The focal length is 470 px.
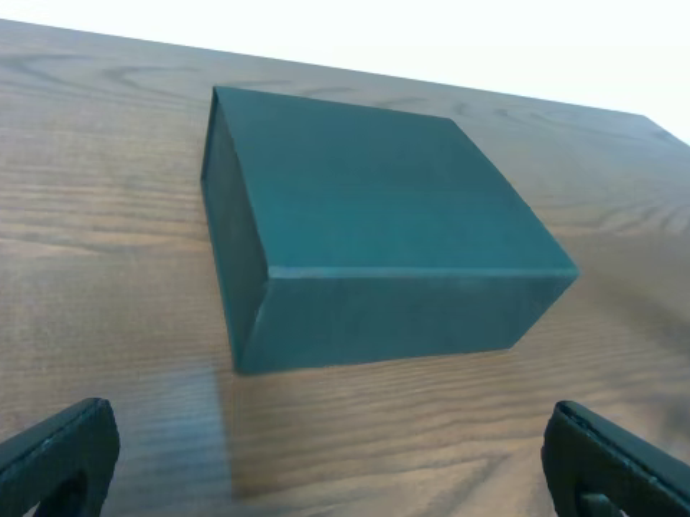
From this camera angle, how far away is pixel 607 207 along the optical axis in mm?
585

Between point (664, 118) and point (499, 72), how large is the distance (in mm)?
508

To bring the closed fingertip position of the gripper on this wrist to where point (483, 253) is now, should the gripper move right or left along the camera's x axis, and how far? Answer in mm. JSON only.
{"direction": "right", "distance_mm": 83}

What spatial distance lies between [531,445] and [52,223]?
33.6 cm

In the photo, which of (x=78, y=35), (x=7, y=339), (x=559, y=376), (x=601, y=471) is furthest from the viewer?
(x=78, y=35)

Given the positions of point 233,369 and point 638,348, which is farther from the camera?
point 638,348

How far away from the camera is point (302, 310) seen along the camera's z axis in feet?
0.75

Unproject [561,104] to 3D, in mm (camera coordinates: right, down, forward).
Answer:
(389, -278, 852)

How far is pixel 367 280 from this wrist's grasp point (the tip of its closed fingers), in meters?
0.14

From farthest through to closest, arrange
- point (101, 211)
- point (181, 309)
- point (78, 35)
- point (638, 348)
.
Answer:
point (78, 35) > point (638, 348) > point (101, 211) > point (181, 309)

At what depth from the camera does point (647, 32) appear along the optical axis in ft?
2.77

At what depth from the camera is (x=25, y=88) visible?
392 millimetres

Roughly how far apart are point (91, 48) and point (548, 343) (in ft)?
1.73

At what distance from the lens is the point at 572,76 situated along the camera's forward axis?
853mm

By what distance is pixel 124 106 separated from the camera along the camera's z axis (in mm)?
419

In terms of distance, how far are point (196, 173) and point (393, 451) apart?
10.31 inches

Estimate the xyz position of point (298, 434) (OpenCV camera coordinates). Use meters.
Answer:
(-0.025, 0.094, 0.248)

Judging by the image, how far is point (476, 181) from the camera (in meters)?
0.33

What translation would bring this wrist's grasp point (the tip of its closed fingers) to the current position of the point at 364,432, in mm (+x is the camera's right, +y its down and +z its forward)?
(15, 64, 166)

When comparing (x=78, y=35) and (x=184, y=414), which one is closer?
(x=184, y=414)

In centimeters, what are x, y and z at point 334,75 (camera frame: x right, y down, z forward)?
(-1.5, -24.5, 62.3)

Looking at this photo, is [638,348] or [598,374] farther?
[638,348]

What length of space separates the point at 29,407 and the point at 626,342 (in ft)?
1.40

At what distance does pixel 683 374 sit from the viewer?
39.0cm

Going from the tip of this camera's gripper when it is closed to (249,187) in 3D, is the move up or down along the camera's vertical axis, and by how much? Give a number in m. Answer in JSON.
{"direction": "up", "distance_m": 0.071}

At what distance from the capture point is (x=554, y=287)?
296 millimetres

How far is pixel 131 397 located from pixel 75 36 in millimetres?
441
